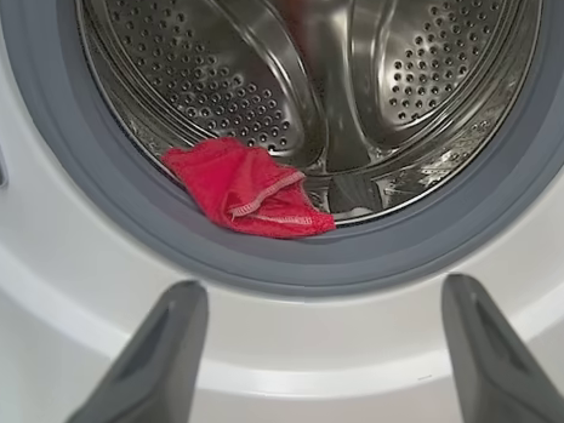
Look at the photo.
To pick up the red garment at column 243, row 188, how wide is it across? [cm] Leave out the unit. 6.9
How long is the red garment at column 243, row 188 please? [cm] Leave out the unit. 13.8
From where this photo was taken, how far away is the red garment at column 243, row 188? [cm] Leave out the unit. 46.2
